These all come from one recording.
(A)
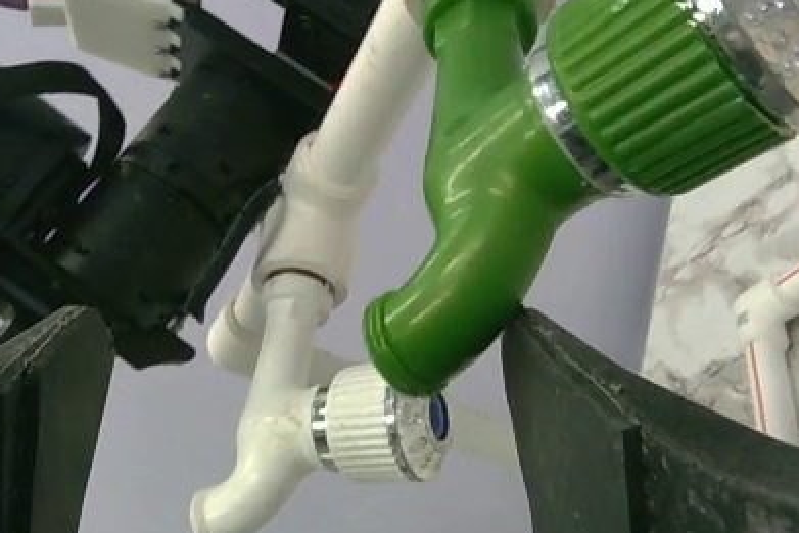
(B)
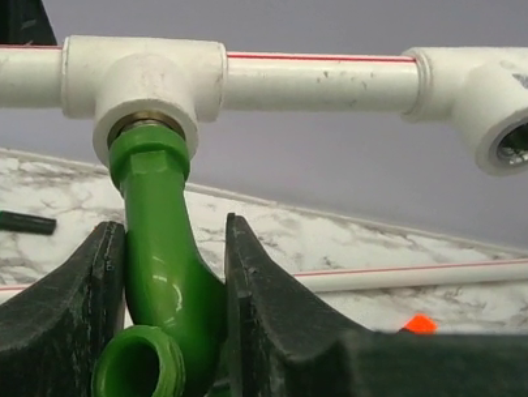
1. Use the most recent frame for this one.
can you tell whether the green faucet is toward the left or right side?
left
